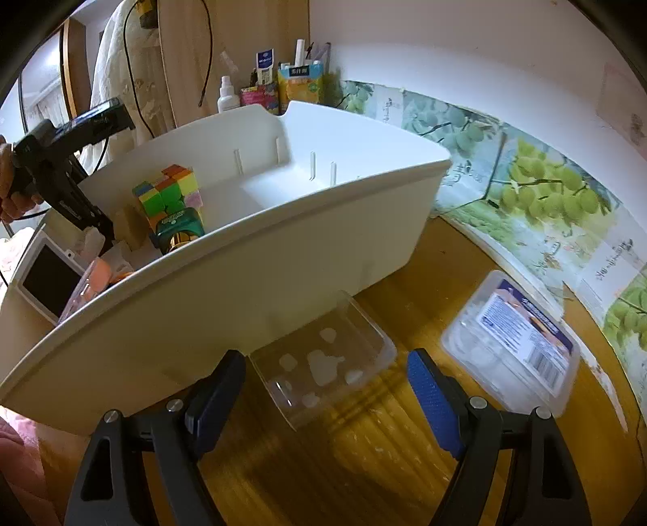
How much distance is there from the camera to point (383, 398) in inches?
4.71

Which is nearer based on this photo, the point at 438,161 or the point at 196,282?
the point at 196,282

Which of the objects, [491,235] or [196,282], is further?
[491,235]

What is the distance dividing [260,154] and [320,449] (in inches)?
11.97

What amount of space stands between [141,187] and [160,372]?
0.182 meters

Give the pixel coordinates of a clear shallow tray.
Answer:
[323,359]

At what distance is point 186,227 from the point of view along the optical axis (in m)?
0.155

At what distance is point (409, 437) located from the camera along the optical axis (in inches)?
4.13

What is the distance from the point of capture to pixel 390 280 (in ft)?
0.556

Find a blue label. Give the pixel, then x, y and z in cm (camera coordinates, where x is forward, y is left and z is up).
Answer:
(514,344), at (10.0, -9.7, -3.1)

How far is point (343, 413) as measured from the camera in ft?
0.377

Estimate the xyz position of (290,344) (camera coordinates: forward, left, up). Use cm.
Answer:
(13.9, 2.1, -3.3)

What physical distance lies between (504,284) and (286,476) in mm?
160

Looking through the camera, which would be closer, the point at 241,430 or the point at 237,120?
the point at 241,430

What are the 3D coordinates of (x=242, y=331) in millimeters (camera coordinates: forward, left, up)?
(111, 40, -22)

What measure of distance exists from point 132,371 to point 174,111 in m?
0.464

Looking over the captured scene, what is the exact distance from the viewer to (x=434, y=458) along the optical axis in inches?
3.80

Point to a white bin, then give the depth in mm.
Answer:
[251, 259], 82 mm

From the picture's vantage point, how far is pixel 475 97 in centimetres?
18.1

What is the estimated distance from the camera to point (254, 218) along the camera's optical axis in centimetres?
7.1
